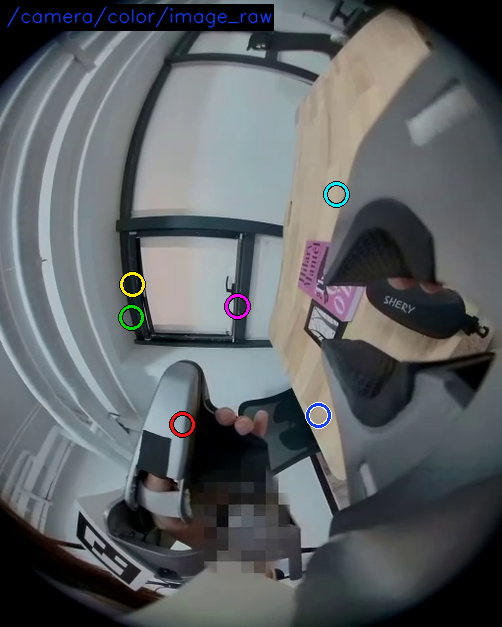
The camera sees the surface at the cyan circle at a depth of 12.1 inches.
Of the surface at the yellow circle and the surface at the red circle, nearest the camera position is the surface at the red circle.
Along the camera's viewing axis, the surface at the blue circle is 15.1 inches out.
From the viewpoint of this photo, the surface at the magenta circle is 44.6 inches away.
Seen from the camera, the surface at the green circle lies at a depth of 39.7 inches.
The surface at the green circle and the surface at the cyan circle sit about 56.9 inches from each other.
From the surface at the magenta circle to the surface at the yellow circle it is 32.5 inches.
